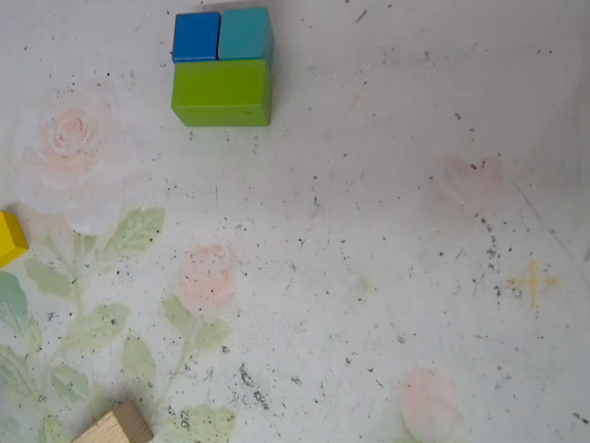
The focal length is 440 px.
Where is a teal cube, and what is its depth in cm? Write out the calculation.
Pixel: (245, 33)
Edges: (219, 35), (273, 36)
Apparent size = √((273 - 219)² + (36 - 35)²) = 54 px
True size ≈ 3.4 cm
Depth = focal length · true size / apparent size = 440 · 3.4 / 54 = 27.7 cm
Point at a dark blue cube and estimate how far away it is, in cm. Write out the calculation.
Pixel: (196, 36)
Edges: (196, 13), (196, 61)
Apparent size = 61 - 13 = 48 px
True size ≈ 3.0 cm
Depth = focal length · true size / apparent size = 440 · 3.0 / 48 = 27.5 cm
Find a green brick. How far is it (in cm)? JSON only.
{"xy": [221, 93], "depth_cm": 27.3}
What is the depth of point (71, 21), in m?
0.34
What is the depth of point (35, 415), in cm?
32.8
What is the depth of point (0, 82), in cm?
35.2
